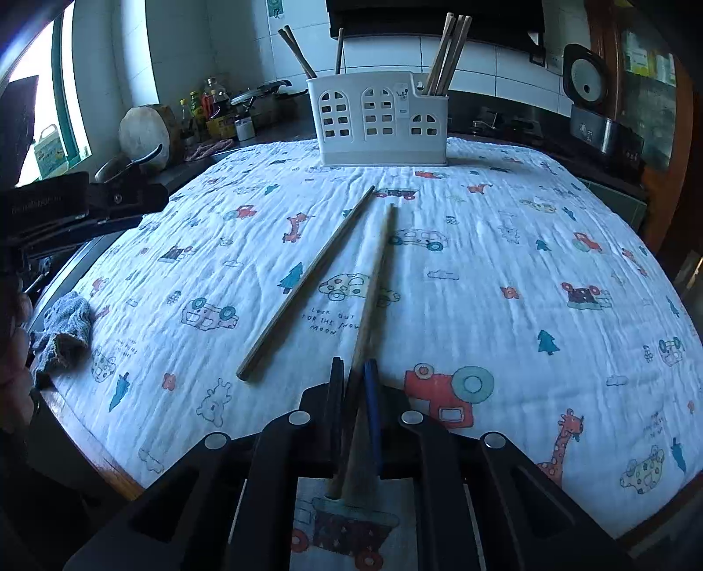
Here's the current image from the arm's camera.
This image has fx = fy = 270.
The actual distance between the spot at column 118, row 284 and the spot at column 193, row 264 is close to one hundred fourteen millimetres.
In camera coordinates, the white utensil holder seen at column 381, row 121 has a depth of three hundred ten millimetres.
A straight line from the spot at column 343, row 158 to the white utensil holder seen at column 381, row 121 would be eighty-two millimetres long.
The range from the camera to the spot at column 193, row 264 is two hundred twenty-two millimetres.
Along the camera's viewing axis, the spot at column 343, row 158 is three hundred sixty-three millimetres out.
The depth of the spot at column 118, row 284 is two hundred twenty millimetres.
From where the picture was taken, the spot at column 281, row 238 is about two hundred thirty-three millimetres away.
